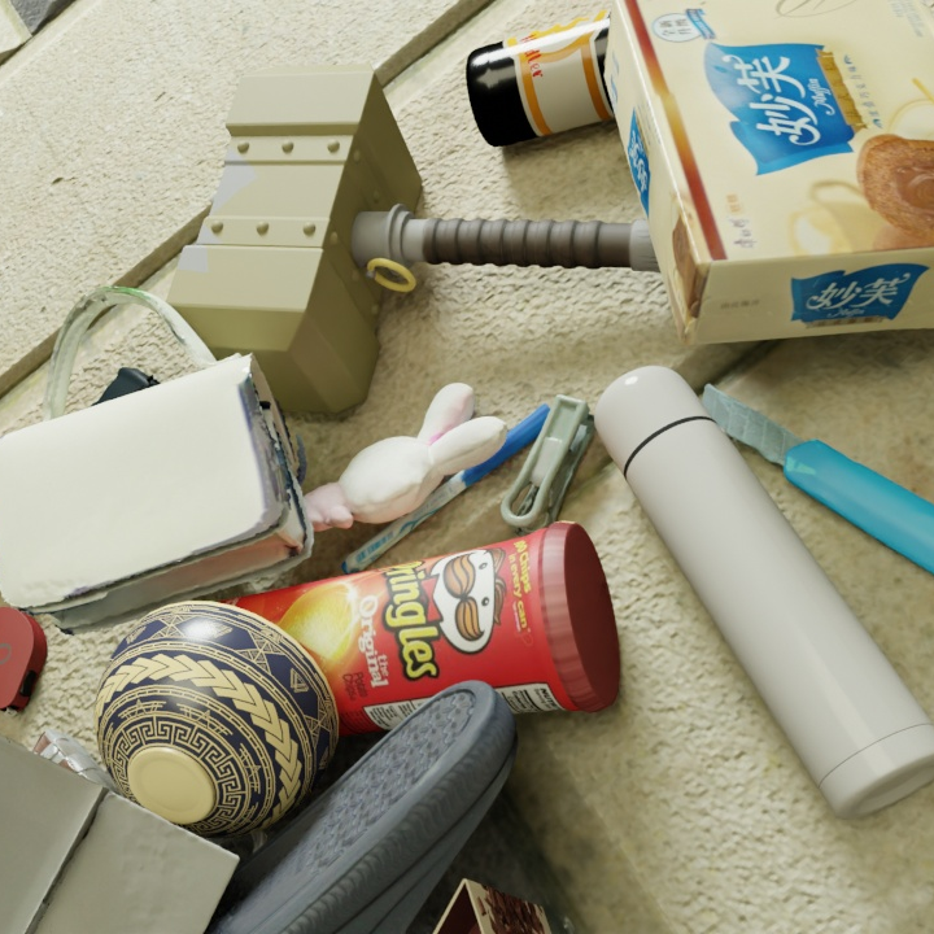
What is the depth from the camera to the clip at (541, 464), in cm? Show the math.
Edges: (586, 402), (519, 533)
Physical size parallel to the image plane ≈ 7.6 cm
Size in the image = √((586 − 519)² + (533 − 402)²) = 147 px
Focal length ≈ 1190 px
Distance = focal length × physical size / size in the image = 1190 × 7.6 / 147 = 61.5 cm
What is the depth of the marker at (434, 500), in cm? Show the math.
Edges: (345, 573), (548, 415)
Physical size parallel to the image plane ≈ 13.9 cm
Size in the image = √((548 − 345)² + (573 − 415)²) = 257 px
Distance = focal length × physical size / size in the image = 1190 × 13.9 / 257 = 64.4 cm
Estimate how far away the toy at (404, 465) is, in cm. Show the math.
Edges: (311, 524), (475, 397)
Physical size parallel to the image plane ≈ 11.0 cm
Size in the image = √((475 − 311)² + (524 − 397)²) = 207 px
Distance = focal length × physical size / size in the image = 1190 × 11.0 / 207 = 63.2 cm
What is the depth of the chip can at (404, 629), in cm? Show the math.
Edges: (238, 607), (582, 528)
Physical size parallel to the image plane ≈ 17.1 cm
Size in the image = √((582 − 238)² + (607 − 528)²) = 353 px
Distance = focal length × physical size / size in the image = 1190 × 17.1 / 353 = 57.6 cm
